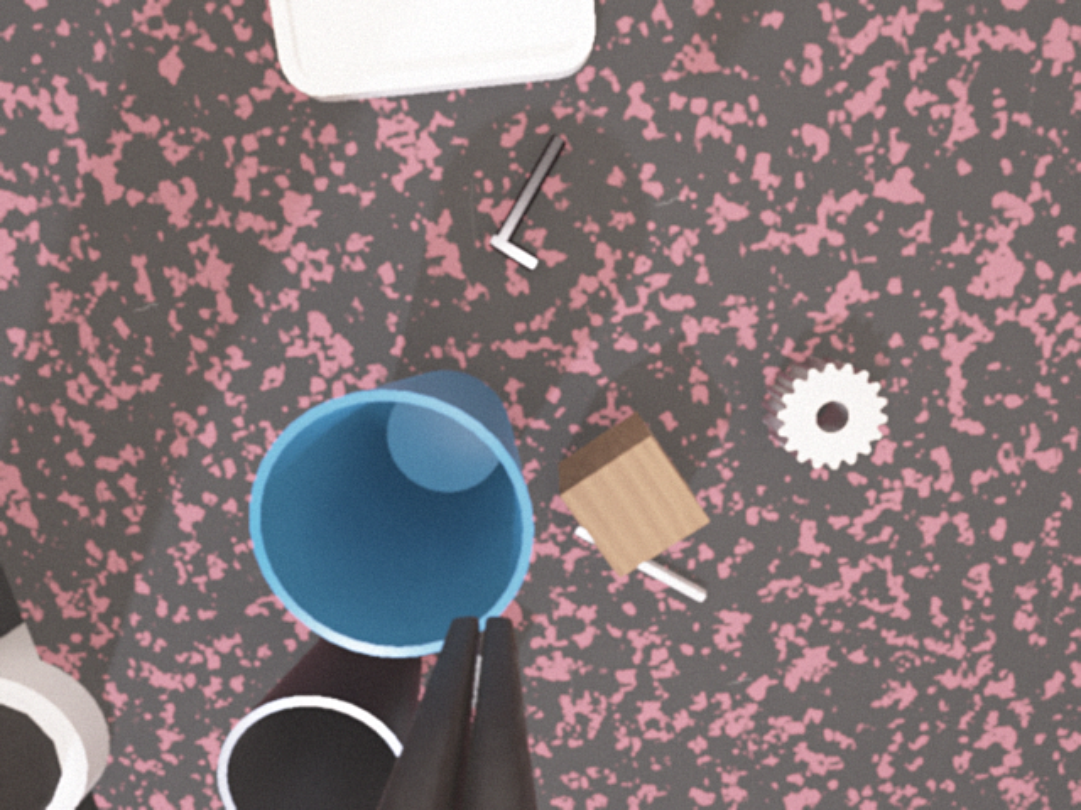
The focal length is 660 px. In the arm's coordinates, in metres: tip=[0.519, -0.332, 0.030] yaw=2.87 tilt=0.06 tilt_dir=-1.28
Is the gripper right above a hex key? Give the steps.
Hex key: at (524, 206)
Going straight down, the gripper lands at: (511, 468)
Offset right in the picture ≈ 0.004 m
Offset up in the picture ≈ 0.097 m
Picture right, in the arm's axes = (cos(yaw), sin(yaw)) = (cos(2.87), sin(2.87)) = (-0.963, 0.268)
Picture up, in the arm's axes = (-sin(yaw), cos(yaw)) = (-0.268, -0.963)
Move = offset right · picture right + offset up · picture up = 0.004 · (-0.963, 0.268) + 0.097 · (-0.268, -0.963) = (-0.030, -0.092) m
Target = tip + move = (0.519, -0.332) + (-0.030, -0.092) = (0.489, -0.424) m
Distance to move = √((-0.030)² + (-0.092)²) = 0.097 m
Lined up (within 0.02 m)? 0.097 ≥ 0.02, so no
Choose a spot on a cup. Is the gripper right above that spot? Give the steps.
Cup: at (396, 513)
Going straight down, the gripper lands at: (511, 468)
Offset right in the picture ≈ -0.049 m
Offset up in the picture ≈ -0.027 m
Picture right, in the arm's axes = (cos(yaw), sin(yaw)) = (cos(2.87), sin(2.87)) = (-0.963, 0.268)
Picture up, in the arm's axes = (-sin(yaw), cos(yaw)) = (-0.268, -0.963)
Move = offset right · picture right + offset up · picture up = -0.049 · (-0.963, 0.268) + (-0.027) · (-0.268, -0.963) = (0.054, 0.013) m
Target = tip + move = (0.519, -0.332) + (0.054, 0.013) = (0.573, -0.319) m
Distance to move = √(0.054² + 0.013²) = 0.056 m
Lined up (within 0.02 m)? 0.056 ≥ 0.02, so no
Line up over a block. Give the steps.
Block: at (629, 495)
Going straight down, the gripper lands at: (511, 468)
Offset right in the picture ≈ 0.045 m
Offset up in the picture ≈ -0.016 m
Picture right, in the arm's axes = (cos(yaw), sin(yaw)) = (cos(2.87), sin(2.87)) = (-0.963, 0.268)
Picture up, in the arm's axes = (-sin(yaw), cos(yaw)) = (-0.268, -0.963)
Move = offset right · picture right + offset up · picture up = 0.045 · (-0.963, 0.268) + (-0.016) · (-0.268, -0.963) = (-0.039, 0.027) m
Target = tip + move = (0.519, -0.332) + (-0.039, 0.027) = (0.480, -0.305) m
Distance to move = √((-0.039)² + 0.027²) = 0.047 m
Lined up before the move (within 0.02 m)? 0.047 ≥ 0.02, so no
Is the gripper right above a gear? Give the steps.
Gear: at (838, 419)
Going straight down, the gripper lands at: (511, 468)
Offset right in the picture ≈ 0.138 m
Offset up in the picture ≈ 0.008 m
Picture right, in the arm's axes = (cos(yaw), sin(yaw)) = (cos(2.87), sin(2.87)) = (-0.963, 0.268)
Picture up, in the arm's axes = (-sin(yaw), cos(yaw)) = (-0.268, -0.963)
Move = offset right · picture right + offset up · picture up = 0.138 · (-0.963, 0.268) + 0.008 · (-0.268, -0.963) = (-0.135, 0.029) m
Target = tip + move = (0.519, -0.332) + (-0.135, 0.029) = (0.384, -0.303) m
Distance to move = √((-0.135)² + 0.029²) = 0.138 m
Lined up (within 0.02 m)? 0.138 ≥ 0.02, so no
